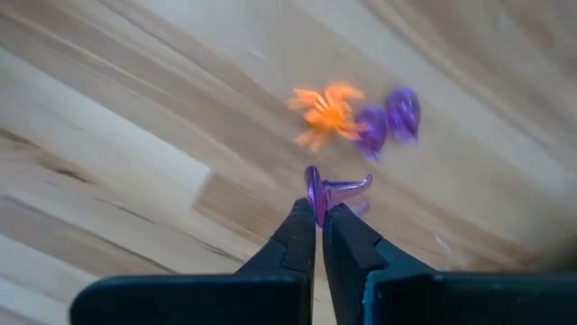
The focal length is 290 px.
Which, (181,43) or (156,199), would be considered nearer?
(181,43)

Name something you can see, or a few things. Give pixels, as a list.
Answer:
- purple witch hat (326,191)

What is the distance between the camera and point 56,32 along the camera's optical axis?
12.8 centimetres

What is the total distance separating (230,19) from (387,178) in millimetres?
102

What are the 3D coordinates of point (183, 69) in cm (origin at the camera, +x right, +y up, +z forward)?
(-4.9, 4.2, 13.0)

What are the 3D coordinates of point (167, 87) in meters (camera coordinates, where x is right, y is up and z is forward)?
(-0.059, 0.035, 0.135)

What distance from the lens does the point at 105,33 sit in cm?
12.6

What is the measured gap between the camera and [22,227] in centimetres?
19.0

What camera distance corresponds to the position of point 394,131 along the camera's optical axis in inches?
5.26

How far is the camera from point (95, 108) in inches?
5.65

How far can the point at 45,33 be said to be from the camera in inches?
5.06

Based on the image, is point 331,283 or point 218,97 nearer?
point 331,283

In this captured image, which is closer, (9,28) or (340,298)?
(340,298)

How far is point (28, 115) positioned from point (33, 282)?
0.478 feet

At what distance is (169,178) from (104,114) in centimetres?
4.5

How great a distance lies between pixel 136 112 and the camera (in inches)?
5.61

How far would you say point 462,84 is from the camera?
0.12 m

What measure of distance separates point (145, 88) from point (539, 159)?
185 mm
